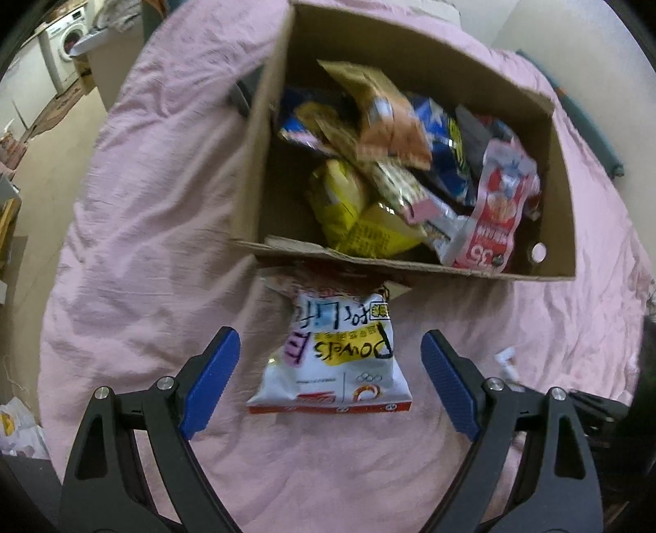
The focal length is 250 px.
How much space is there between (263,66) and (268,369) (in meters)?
0.314

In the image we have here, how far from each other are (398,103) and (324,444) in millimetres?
225

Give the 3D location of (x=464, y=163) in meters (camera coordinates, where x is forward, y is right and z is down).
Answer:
(0.169, 0.107, -0.080)

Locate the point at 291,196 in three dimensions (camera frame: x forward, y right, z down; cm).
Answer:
(19.7, -3.1, -5.4)

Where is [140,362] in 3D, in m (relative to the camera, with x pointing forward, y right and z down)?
(0.130, -0.132, 0.069)

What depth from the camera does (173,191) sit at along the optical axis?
18.4 cm

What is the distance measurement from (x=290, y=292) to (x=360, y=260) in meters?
0.047

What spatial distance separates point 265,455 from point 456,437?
154 millimetres

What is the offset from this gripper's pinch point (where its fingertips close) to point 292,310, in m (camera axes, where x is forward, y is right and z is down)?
(0.040, -0.025, -0.003)

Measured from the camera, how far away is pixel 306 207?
0.196 m

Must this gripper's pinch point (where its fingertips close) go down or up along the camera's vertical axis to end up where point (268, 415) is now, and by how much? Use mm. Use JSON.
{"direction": "down", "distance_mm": 64}

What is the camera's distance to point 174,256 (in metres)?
0.158

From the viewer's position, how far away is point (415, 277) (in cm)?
20.3

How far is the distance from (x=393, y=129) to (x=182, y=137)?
0.678ft

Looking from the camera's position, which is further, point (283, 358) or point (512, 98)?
point (512, 98)

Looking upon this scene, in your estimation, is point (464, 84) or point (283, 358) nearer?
point (283, 358)

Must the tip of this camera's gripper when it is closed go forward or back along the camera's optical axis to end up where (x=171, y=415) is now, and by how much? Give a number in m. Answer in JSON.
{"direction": "back", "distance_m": 0.077}

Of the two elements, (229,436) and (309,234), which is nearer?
(229,436)

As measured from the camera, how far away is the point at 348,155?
143mm

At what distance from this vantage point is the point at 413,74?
173 millimetres

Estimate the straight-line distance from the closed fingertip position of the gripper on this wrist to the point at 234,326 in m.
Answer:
0.069

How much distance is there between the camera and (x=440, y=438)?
155mm

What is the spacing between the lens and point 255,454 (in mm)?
127

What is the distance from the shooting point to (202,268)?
16.4 cm

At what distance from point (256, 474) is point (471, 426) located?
0.472 feet
